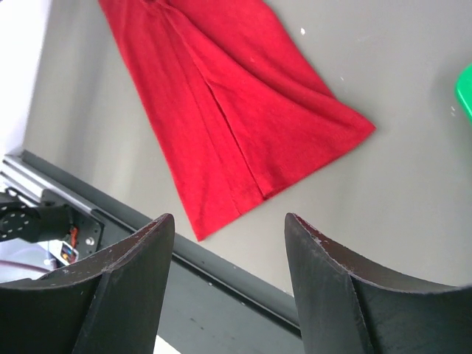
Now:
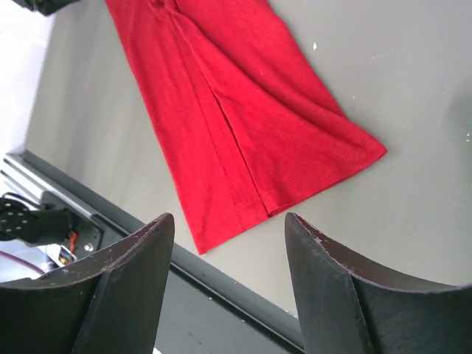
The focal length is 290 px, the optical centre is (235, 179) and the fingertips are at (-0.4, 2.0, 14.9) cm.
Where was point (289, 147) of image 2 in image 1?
[281, 130]
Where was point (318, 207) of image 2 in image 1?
[312, 188]
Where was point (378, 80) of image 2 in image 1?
[365, 61]
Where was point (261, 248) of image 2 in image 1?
[258, 231]
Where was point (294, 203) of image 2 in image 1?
[288, 185]
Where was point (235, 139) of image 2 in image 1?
[229, 126]
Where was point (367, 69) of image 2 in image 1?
[354, 51]
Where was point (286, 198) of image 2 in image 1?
[280, 180]
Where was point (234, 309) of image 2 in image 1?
[234, 293]
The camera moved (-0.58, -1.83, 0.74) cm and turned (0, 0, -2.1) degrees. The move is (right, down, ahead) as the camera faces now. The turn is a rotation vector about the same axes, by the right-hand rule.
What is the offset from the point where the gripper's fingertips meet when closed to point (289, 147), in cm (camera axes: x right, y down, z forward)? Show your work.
Same point in image 1: (281, 130)
Lens distortion: small
With the camera's turn undone = (281, 130) rotated by (0, 0, 2.1) degrees = (283, 132)
Disparity in y = 132 − 147 = -15 px
Pixels from centre = 132 − 179 = -47 px
Depth = (focal length × move down − pixels from centre × move ahead) / disparity = (290 × (-1.83) − (-47) × 0.74) / (-15) = (-530.7 − (-34.78)) / (-15) = -495.92 / (-15) = 33.1 cm
Right of the camera = (x − centre x) × depth / focal length = (289 − 235) × 33.1 / 290 = 6.2 cm
Down from the camera = (y − centre y) × depth / focal length = (147 − 179) × 33.1 / 290 = -3.7 cm
From the fingertips = (right, down, depth) − fingertips = (6.2, -3.7, 33.1) − (-0.4, 2.0, 14.9) = (6.6, -5.7, 18.2) cm
Would closing now pinch that exact spot? no
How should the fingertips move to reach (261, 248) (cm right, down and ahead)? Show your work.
Same point in image 1: (258, 231)
Lens distortion: small
With the camera's turn undone = (258, 231) rotated by (0, 0, 2.1) degrees = (256, 232)
Disparity in y = 232 − 248 = -16 px
Pixels from centre = 232 − 179 = 53 px
Depth = (focal length × move down − pixels from centre × move ahead) / disparity = (290 × (-1.83) − 53 × 0.74) / (-16) = (-530.7 − 39.22) / (-16) = -569.92 / (-16) = 35.6 cm
Right of the camera = (x − centre x) × depth / focal length = (261 − 235) × 35.6 / 290 = 3.2 cm
Down from the camera = (y − centre y) × depth / focal length = (248 − 179) × 35.6 / 290 = 8.5 cm
From the fingertips = (right, down, depth) − fingertips = (3.2, 8.5, 35.6) − (-0.4, 2.0, 14.9) = (3.6, 6.5, 20.7) cm
Would closing now pinch that exact spot? no
